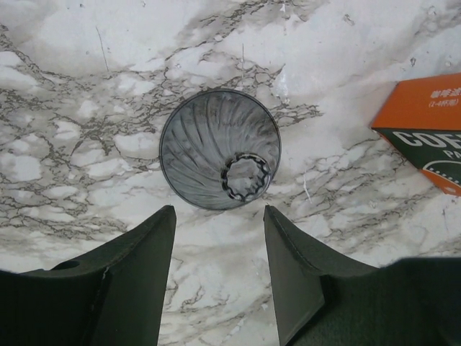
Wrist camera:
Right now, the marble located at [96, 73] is 15.6 centimetres from the gripper tips.
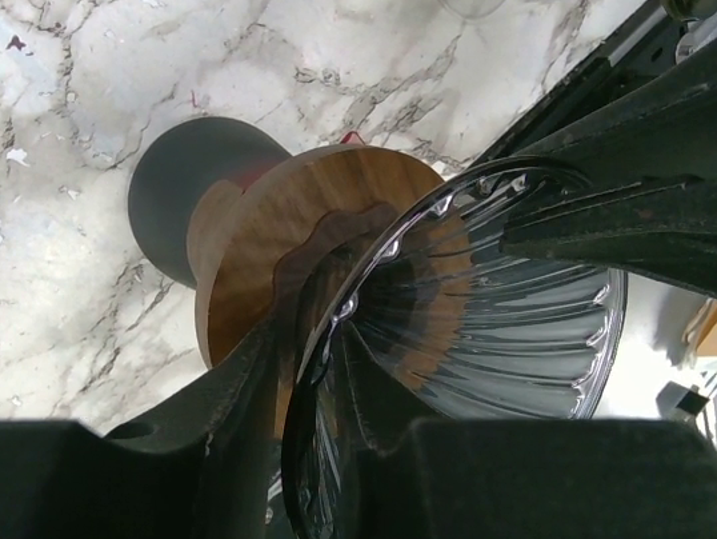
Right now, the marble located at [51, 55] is 17.7 centimetres from the gripper tips.
